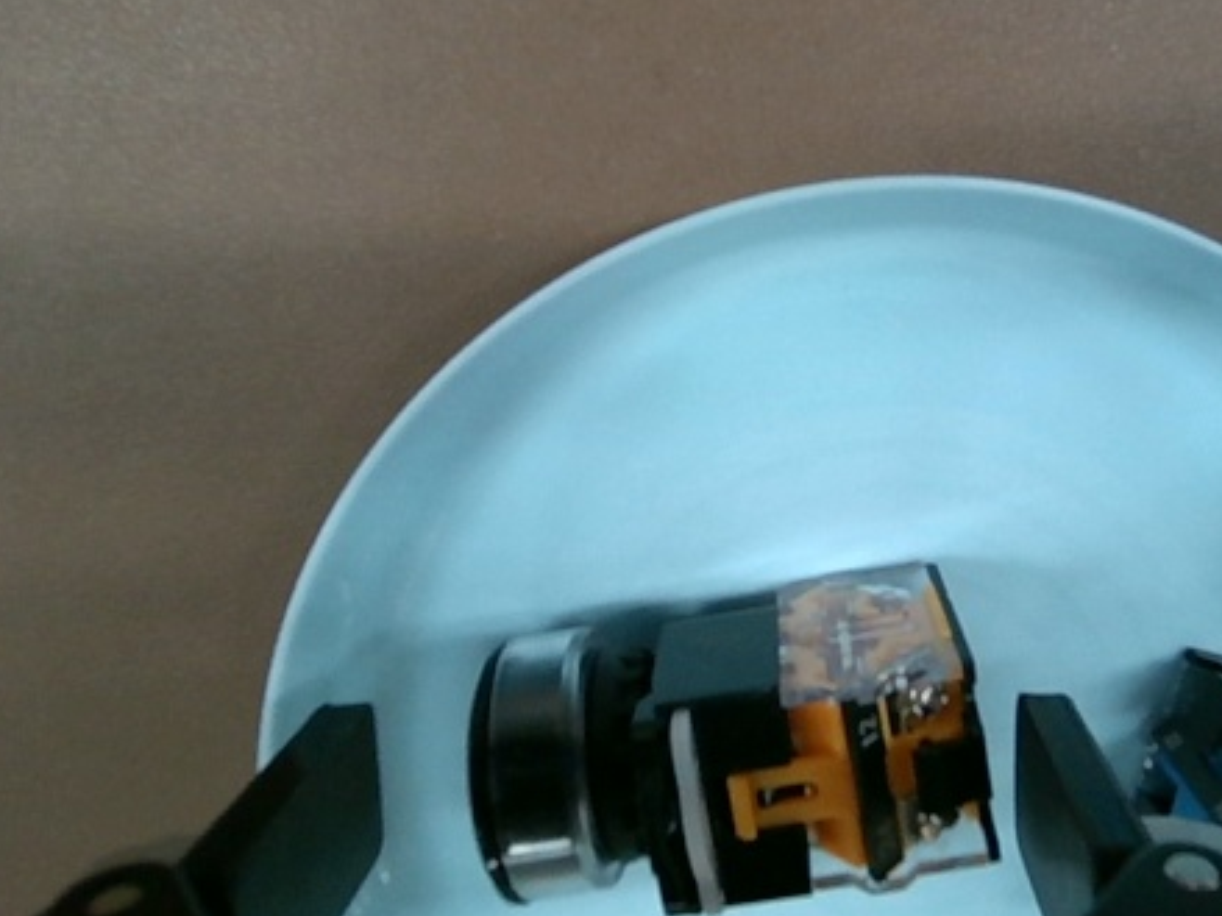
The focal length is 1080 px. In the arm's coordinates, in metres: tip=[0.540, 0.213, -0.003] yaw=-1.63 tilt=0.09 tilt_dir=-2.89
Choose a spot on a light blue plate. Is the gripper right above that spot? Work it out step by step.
Light blue plate: at (1050, 396)
Spot straight below the gripper: (704, 720)
Offset right in the picture ≈ 0.054 m
Offset up in the picture ≈ 0.047 m
Picture right, in the arm's axes = (cos(yaw), sin(yaw)) = (cos(-1.63), sin(-1.63)) = (-0.059, -0.998)
Picture up, in the arm's axes = (-sin(yaw), cos(yaw)) = (0.998, -0.059)
Move = offset right * picture right + offset up * picture up = 0.054 * (-0.059, -0.998) + 0.047 * (0.998, -0.059) = (0.044, -0.057) m
Goal = tip + move = (0.540, 0.213) + (0.044, -0.057) = (0.584, 0.156) m
Distance to move = sqrt(0.044^2 + (-0.057)^2) = 0.072 m
Lined up (within 0.02 m)? 0.072 >= 0.02, so no
